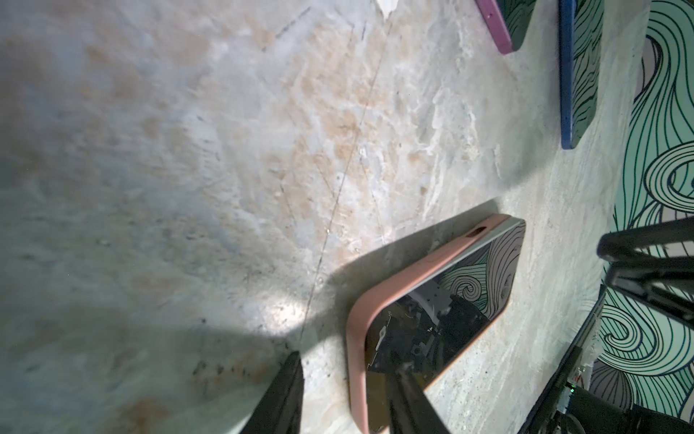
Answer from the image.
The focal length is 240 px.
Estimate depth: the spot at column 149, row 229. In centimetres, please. About 6.4 cm
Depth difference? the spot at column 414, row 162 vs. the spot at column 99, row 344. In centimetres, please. About 5.7 cm
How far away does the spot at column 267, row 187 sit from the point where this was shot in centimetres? About 8.0 cm
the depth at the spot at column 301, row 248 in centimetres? About 9.0 cm
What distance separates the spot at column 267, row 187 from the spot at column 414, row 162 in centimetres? About 7.3 cm
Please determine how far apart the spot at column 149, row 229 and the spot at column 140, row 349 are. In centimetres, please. About 3.1 cm
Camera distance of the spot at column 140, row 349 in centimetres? About 6.6 cm
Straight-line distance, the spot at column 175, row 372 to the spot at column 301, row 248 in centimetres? About 5.1 cm
